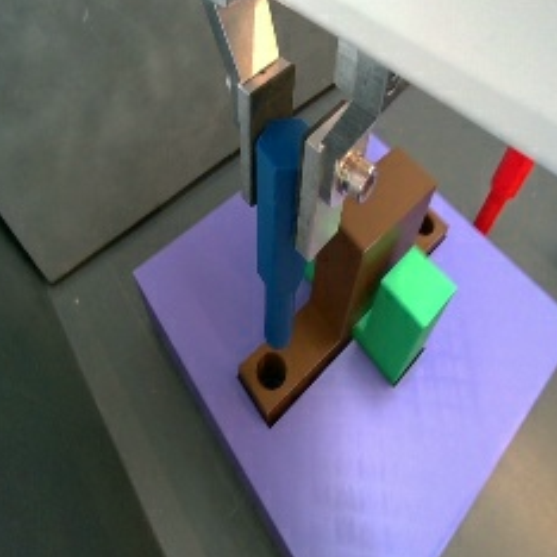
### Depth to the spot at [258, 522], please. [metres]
0.250

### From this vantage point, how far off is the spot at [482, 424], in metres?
0.231

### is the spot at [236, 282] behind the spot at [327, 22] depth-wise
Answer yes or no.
Yes

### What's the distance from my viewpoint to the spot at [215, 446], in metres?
0.271

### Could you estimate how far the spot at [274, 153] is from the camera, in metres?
0.133

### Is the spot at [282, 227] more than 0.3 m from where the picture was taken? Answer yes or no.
No

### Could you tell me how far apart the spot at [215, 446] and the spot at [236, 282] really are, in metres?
0.092

